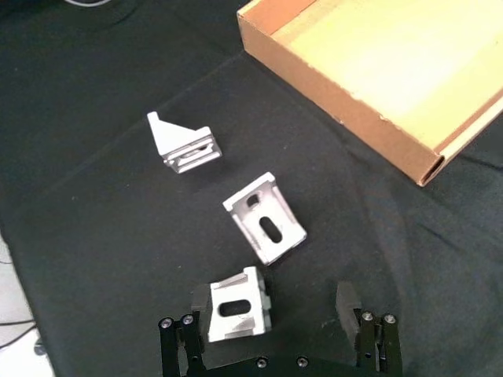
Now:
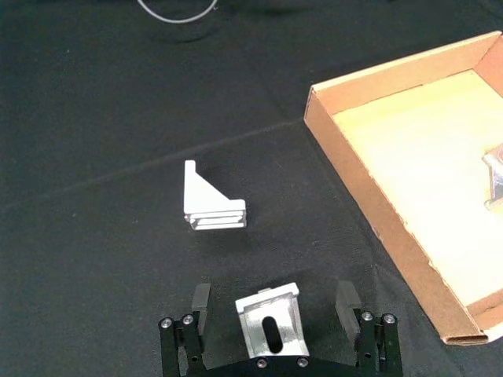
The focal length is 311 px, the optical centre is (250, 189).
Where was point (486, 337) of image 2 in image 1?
[443, 157]
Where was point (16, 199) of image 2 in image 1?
[20, 204]
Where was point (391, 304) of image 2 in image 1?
[366, 172]
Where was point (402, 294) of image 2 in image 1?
[374, 160]
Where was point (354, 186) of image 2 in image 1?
[304, 86]
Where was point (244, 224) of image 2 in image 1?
[219, 152]
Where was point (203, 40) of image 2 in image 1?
[133, 15]
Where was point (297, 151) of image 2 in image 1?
[248, 78]
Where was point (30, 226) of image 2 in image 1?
[40, 221]
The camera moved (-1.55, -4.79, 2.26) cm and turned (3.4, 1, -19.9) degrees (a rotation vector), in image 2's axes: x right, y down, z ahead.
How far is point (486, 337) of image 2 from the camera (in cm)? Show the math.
Same point in image 1: (443, 157)
Lens distortion: small
Corrected for the turn = (443, 157) rotated by (-3.4, -1, 19.9) degrees = (432, 241)
Parallax in y = 241 - 337 = -96 px
Pixels from centre = 241 - 189 = 52 px
Depth = (focal length * move down - pixels from centre * move ahead) / parallax = (311 * (-4.79) - 52 * 2.26) / (-96) = (-1489.69 - 117.52) / (-96) = -1607.21 / (-96) = 16.7 cm
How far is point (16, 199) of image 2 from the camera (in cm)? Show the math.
Same point in image 1: (20, 204)
Lens distortion: small
Corrected for the turn = (20, 204) rotated by (-3.4, -1, 19.9) degrees = (18, 141)
Parallax in y = 141 - 199 = -58 px
Pixels from centre = 141 - 189 = -48 px
Depth = (focal length * move down - pixels from centre * move ahead) / parallax = (311 * (-4.79) - (-48) * 2.26) / (-58) = (-1489.69 - (-108.48)) / (-58) = -1381.21 / (-58) = 23.8 cm
